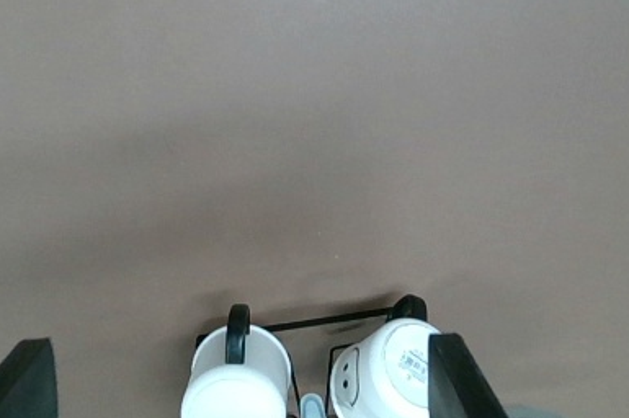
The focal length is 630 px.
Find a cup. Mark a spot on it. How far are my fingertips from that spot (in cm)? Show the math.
Where the fingertips would meet: at (243, 346), depth ≈ 16.4 cm
Cup: at (236, 399), depth ≈ 50.7 cm
Ahead = object depth - fingertip depth = 50.7 - 16.4 = 34.3 cm
Right of the fingertips ≈ -2.9 cm
Down from the fingertips ≈ 16.8 cm
Distance = sqrt(ahead^2 + right^2 + down^2) = sqrt(34.3^2 + (-2.9)^2 + 16.8^2) = 38.3 cm
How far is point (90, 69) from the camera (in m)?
0.620
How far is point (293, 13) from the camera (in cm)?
61.2
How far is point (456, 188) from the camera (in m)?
0.640
